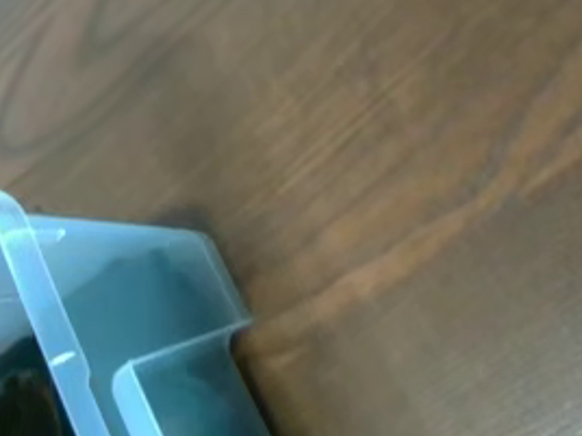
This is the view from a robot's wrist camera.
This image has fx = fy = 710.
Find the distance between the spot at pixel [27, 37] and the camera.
around 51.9cm

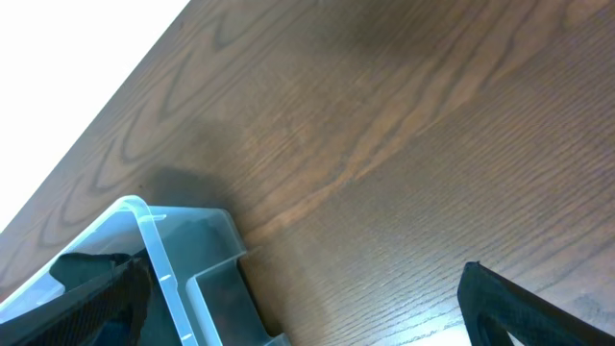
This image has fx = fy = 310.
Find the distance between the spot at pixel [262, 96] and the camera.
around 38.4cm

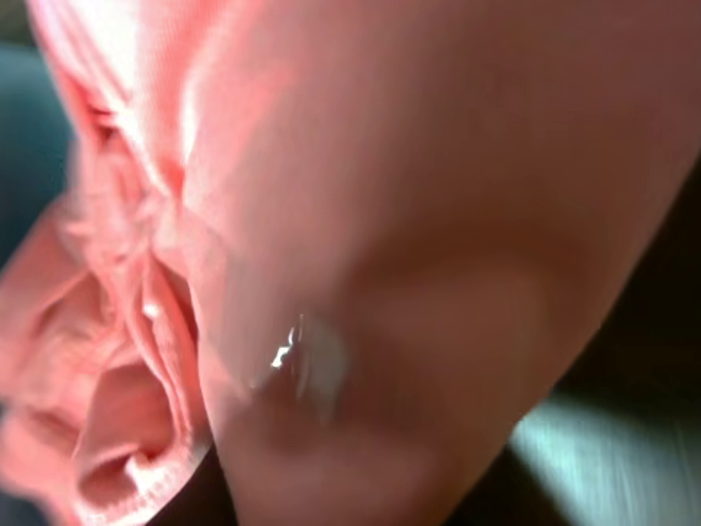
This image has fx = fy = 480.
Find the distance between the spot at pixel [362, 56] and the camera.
around 8.2cm

